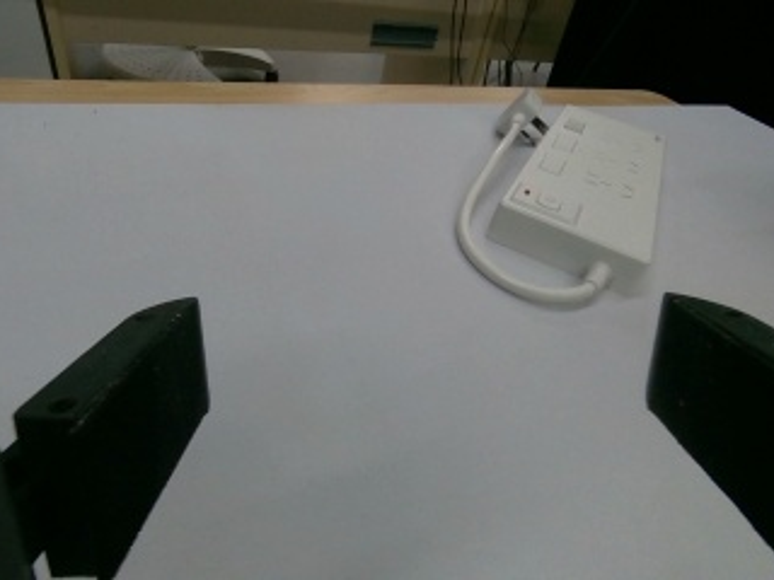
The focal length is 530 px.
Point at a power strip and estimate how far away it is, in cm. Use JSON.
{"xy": [584, 201], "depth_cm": 31.3}
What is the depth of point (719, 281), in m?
0.32
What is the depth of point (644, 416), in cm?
22.4
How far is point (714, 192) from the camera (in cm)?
42.1
